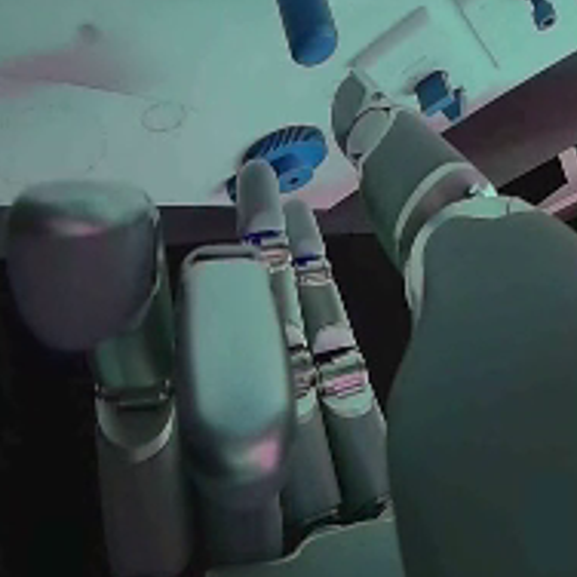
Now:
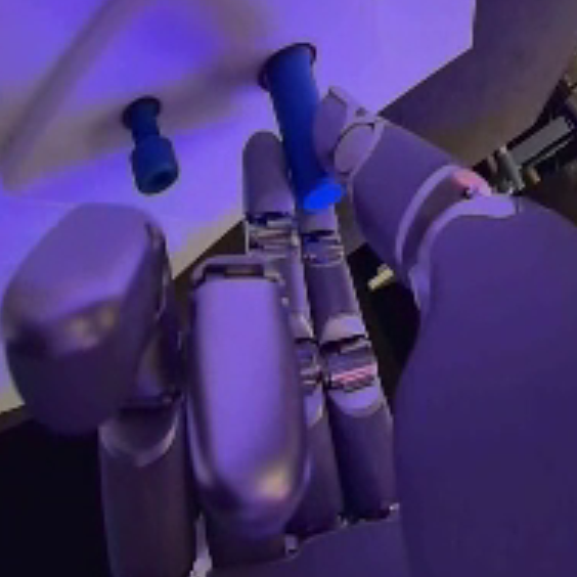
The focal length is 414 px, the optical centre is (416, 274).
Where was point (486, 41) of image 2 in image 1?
out of view
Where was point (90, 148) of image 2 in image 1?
[494, 2]
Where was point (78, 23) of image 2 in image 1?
out of view
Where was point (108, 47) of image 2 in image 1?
out of view
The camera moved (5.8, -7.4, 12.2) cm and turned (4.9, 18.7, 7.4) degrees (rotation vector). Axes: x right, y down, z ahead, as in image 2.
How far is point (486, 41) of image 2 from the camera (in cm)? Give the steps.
Same point in image 1: out of view, so can't triangulate
Depth ≈ 25.2 cm
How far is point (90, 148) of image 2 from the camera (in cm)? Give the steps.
Same point in image 1: (494, 2)
Lens distortion: too large to triangulate
Depth ≈ 10.2 cm
